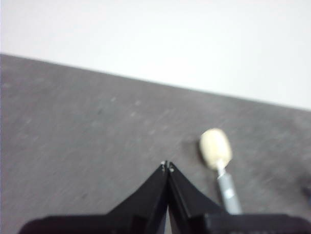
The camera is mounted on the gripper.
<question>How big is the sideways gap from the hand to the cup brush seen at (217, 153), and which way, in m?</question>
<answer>right: 0.093 m</answer>
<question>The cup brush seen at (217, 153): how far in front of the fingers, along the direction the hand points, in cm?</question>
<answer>27.1 cm</answer>
